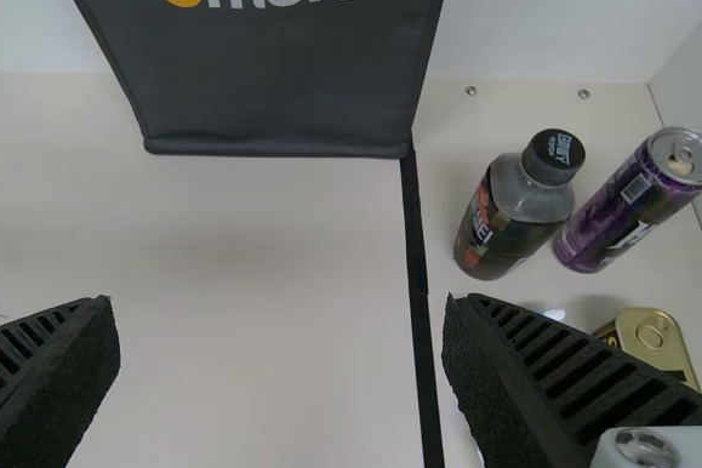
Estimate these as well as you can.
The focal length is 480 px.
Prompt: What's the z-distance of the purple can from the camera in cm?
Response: 36.4 cm or so.

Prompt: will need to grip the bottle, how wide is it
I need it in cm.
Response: The bottle: about 7.1 cm.

